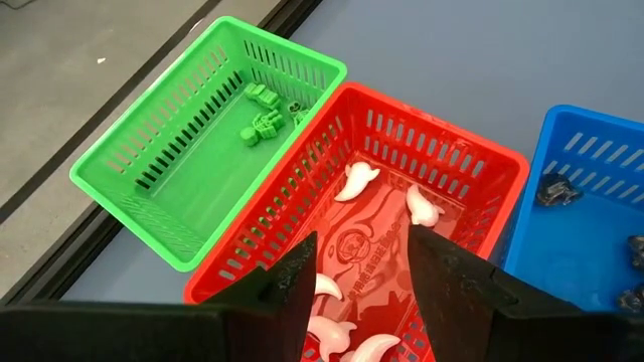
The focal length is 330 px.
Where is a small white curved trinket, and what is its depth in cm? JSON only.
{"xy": [360, 175], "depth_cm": 21.7}
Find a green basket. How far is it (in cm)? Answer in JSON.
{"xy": [171, 172], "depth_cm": 24.8}
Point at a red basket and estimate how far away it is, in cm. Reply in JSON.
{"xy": [468, 172], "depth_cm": 18.6}
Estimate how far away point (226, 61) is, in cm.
24.9
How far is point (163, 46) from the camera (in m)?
1.403
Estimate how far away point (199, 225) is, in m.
0.228
